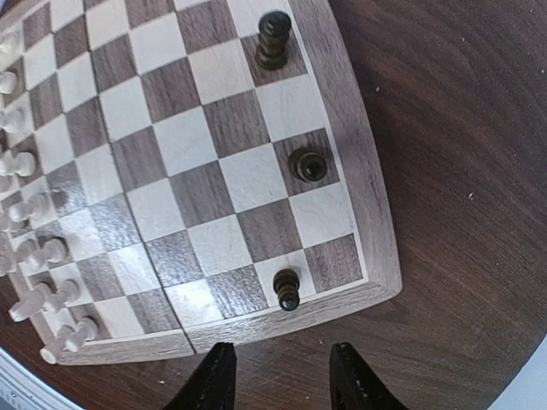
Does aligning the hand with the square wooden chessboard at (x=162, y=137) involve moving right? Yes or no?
no

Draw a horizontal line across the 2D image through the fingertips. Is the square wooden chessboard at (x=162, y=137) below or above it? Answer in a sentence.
The square wooden chessboard at (x=162, y=137) appears above the fingertips in the 2D image.

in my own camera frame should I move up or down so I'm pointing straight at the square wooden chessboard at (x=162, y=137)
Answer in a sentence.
In my own camera frame, to point at the square wooden chessboard at (x=162, y=137) I have to go up.

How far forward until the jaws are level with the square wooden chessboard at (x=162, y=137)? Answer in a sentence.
In the gripper's forward direction, the gap from the tips to the square wooden chessboard at (x=162, y=137) measures 8.6 centimetres.

